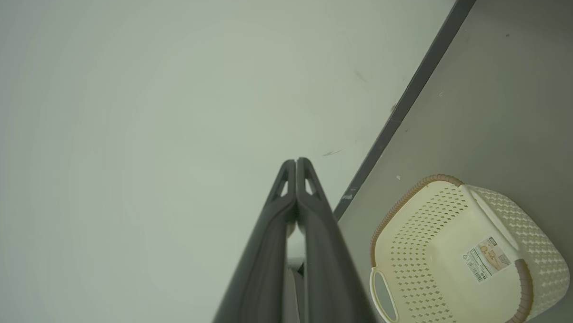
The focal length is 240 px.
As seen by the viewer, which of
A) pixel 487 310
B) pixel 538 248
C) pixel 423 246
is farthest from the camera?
pixel 423 246

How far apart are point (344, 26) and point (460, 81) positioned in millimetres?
267

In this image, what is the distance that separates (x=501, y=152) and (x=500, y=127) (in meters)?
0.045

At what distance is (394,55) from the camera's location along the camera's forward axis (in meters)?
0.546

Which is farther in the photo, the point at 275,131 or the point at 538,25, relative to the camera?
the point at 275,131

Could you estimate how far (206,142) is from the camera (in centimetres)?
63.7

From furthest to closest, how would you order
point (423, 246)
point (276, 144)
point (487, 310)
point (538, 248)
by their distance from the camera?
point (276, 144), point (423, 246), point (487, 310), point (538, 248)

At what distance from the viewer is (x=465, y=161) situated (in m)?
0.456

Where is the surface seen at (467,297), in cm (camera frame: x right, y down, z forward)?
(32.9, 24.8, 41.8)

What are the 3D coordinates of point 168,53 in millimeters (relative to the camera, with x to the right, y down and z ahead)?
(-237, -218, 465)

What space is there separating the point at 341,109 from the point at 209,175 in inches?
17.04

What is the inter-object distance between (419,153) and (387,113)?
163mm

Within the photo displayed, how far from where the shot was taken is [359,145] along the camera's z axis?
2.432 ft

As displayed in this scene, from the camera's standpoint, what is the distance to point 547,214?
0.325 metres

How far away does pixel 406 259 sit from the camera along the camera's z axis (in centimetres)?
51.8

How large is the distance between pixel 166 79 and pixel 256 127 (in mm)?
237

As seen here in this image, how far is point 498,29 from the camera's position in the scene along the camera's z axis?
407 millimetres

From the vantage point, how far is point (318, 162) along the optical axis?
0.759 metres

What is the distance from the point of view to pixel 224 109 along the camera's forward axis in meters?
0.577

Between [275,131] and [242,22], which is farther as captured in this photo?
[275,131]

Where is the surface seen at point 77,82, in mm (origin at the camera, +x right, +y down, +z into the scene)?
(-419, -158, 451)

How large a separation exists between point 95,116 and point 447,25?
814mm
